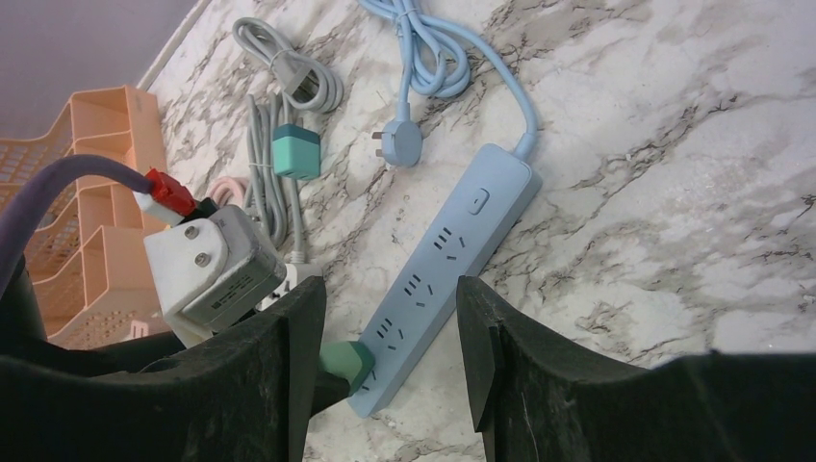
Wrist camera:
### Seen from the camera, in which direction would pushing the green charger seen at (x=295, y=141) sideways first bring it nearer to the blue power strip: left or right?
Right

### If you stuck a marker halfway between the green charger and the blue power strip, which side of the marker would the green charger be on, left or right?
Left

